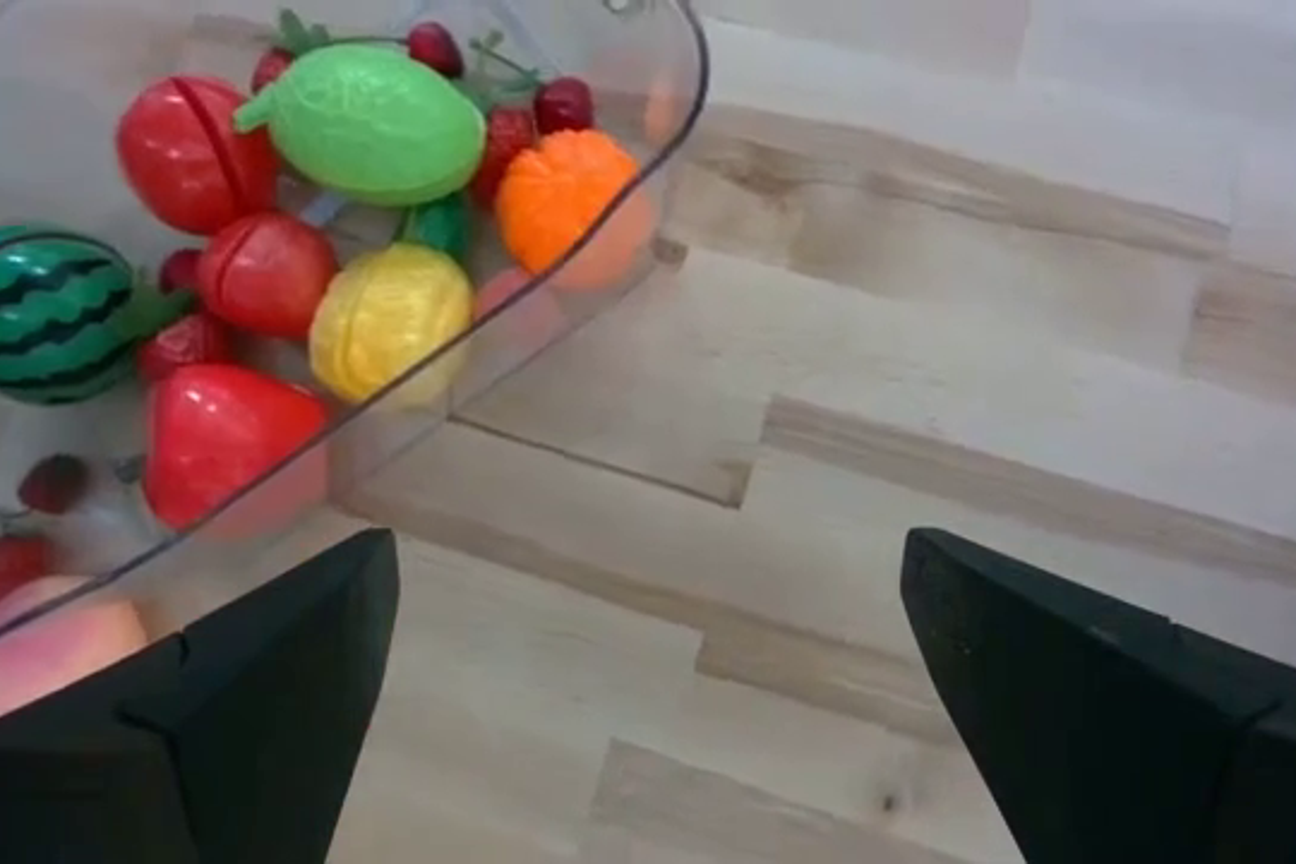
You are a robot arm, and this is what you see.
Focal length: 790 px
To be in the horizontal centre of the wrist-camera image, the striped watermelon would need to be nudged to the right.
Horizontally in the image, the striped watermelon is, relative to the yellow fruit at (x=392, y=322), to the left.
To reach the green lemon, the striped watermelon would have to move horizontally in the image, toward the right.
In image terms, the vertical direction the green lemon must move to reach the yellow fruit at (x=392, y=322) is down.
